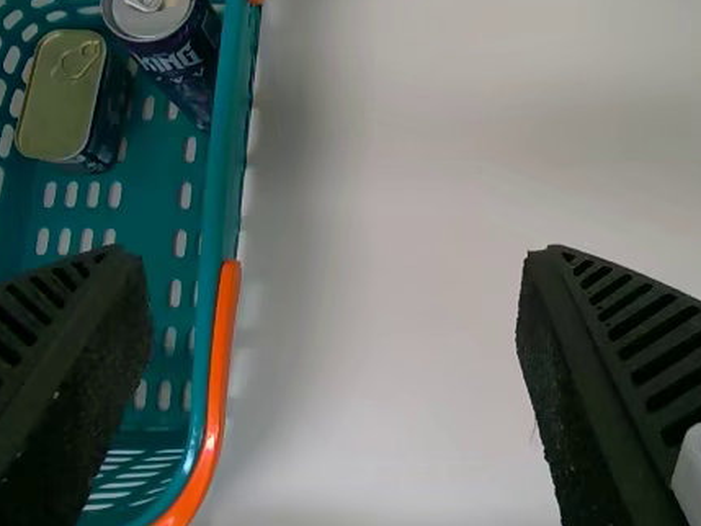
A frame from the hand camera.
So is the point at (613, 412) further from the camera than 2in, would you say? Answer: Yes.
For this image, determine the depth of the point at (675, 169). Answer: 12.6in or so.
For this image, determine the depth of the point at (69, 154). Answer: The point at (69, 154) sits about 17.7in away.
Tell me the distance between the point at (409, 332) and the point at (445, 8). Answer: It comes to 7.1in.
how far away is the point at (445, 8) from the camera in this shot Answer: Looks like 13.6in.
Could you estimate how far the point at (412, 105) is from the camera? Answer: Estimated at 13.3in.
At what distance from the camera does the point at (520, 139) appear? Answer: That's 13.0in.
